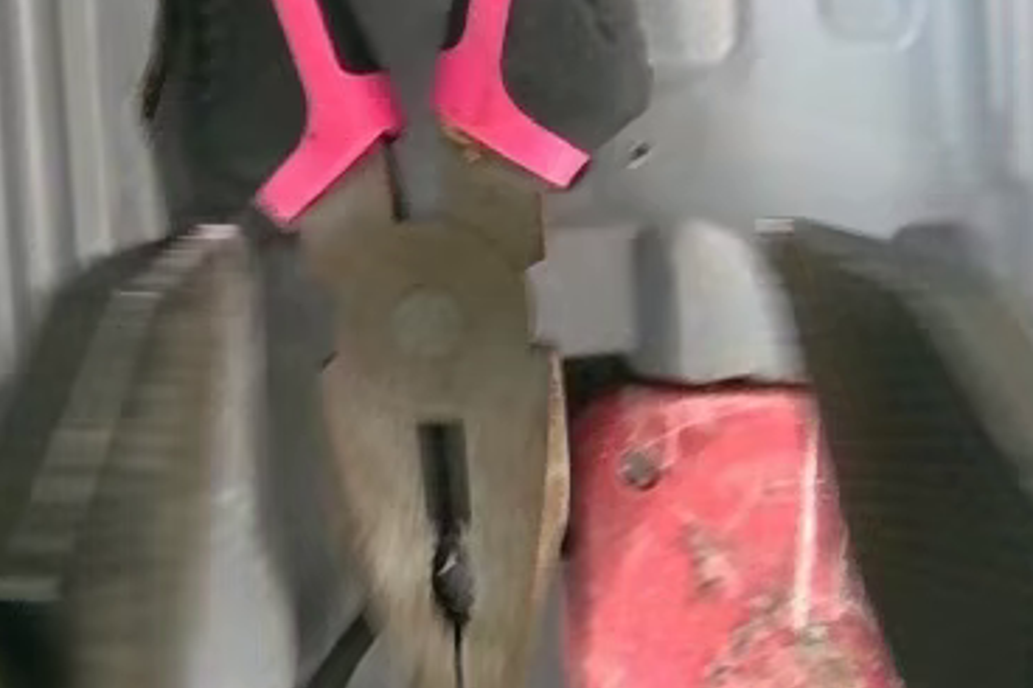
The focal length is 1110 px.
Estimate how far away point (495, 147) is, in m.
0.11
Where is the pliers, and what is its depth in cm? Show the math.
Pixel: (273, 108)
Edge pixels: (163, 136), (648, 100)
Size in pixels = √((648 - 163)² + (136 - 100)²) = 486 px
Physical size ≈ 5.0 cm
Distance from the camera = focal length × physical size / size in pixels = 1110 × 5.0 / 486 = 11.4 cm
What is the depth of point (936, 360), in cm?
7.0
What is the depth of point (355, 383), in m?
0.12
